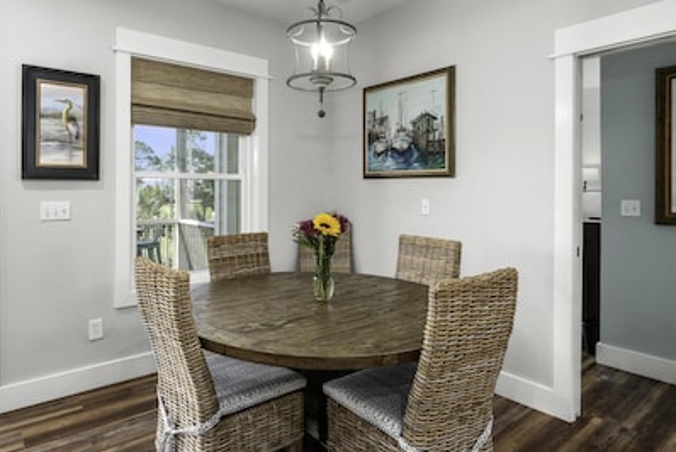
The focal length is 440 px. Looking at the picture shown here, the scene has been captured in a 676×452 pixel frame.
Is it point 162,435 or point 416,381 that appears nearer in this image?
point 416,381

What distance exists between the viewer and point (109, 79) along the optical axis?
2703mm

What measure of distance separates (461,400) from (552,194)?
1.55 m

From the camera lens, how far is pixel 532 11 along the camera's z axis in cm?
259

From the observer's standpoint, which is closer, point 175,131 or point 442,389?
point 442,389

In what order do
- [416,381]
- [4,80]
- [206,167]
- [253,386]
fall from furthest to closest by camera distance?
[206,167] → [4,80] → [253,386] → [416,381]

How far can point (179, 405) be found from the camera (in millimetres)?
1639

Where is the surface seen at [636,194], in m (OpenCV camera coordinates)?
(2.10, -0.25, 3.27)

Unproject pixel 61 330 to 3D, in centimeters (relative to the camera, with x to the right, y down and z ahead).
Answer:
(-170, 63, 265)

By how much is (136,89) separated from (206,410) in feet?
7.28

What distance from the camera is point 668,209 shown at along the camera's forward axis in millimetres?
3126

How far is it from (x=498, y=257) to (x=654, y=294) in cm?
124

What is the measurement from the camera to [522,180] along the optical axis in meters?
2.72

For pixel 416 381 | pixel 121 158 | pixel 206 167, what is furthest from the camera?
pixel 206 167

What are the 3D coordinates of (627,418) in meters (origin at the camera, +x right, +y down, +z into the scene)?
(1.59, 1.05, 2.67)

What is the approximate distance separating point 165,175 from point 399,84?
6.27 feet

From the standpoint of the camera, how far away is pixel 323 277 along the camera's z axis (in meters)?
2.11

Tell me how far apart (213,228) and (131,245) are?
27.7 inches

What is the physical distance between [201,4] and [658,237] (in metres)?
3.64

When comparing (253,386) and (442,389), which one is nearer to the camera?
(442,389)

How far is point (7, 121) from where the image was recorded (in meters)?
2.35

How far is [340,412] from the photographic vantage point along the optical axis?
179 centimetres

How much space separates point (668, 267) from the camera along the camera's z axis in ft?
10.4
